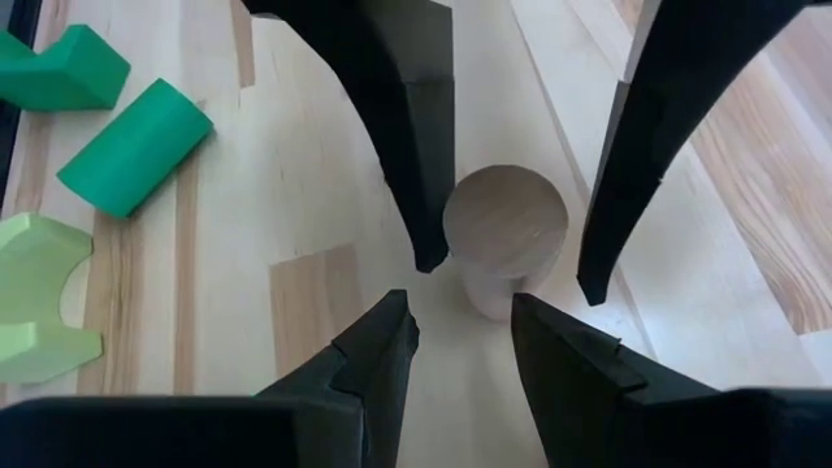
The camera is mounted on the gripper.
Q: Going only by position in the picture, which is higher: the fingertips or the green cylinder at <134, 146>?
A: In the picture, the green cylinder at <134, 146> appears higher than the fingertips.
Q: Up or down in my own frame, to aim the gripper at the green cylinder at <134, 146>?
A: You'd move up.
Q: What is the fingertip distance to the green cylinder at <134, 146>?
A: About 6.4 inches from the green cylinder at <134, 146>.
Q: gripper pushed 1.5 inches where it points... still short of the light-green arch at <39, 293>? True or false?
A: true
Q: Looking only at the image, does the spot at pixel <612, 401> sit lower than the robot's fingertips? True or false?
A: True.
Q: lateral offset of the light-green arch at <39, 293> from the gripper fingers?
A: Roughly 6.8 inches to the left.
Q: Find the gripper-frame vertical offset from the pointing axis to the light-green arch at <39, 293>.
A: It's 1.1 inches down in the gripper's frame.
